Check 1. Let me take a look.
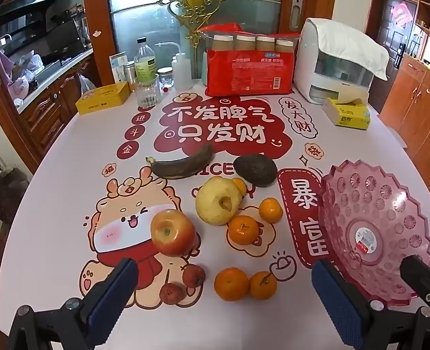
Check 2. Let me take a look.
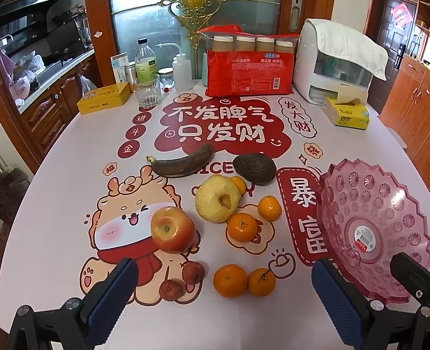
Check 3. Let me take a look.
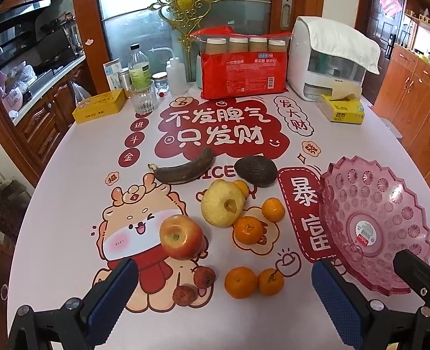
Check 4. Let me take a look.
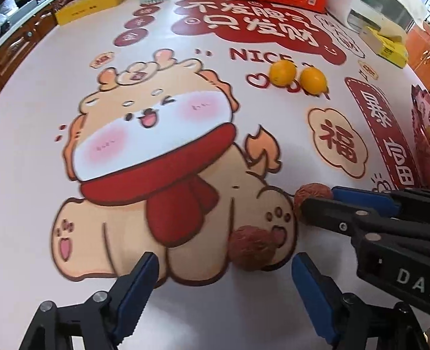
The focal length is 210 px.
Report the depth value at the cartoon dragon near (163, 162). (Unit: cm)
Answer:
about 16.5 cm
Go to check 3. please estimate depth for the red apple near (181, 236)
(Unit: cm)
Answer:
about 27.4 cm
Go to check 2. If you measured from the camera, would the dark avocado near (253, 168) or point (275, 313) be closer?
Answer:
point (275, 313)
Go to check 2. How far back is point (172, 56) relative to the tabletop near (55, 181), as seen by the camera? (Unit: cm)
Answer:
about 22.7 cm
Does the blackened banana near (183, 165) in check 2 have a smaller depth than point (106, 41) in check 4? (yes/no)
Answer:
no
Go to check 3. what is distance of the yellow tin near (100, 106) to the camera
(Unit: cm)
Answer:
about 58.7 cm
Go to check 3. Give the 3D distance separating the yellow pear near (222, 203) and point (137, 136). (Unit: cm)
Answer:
about 34.0 cm
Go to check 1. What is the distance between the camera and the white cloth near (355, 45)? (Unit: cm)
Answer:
about 42.4 cm
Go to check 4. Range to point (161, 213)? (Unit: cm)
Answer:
about 14.7 cm
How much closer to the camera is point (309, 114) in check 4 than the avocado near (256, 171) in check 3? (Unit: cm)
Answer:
16.0 cm
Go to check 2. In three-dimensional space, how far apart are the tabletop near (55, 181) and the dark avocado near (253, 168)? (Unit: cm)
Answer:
about 46.5 cm
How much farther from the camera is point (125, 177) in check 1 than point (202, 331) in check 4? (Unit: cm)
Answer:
28.4 cm
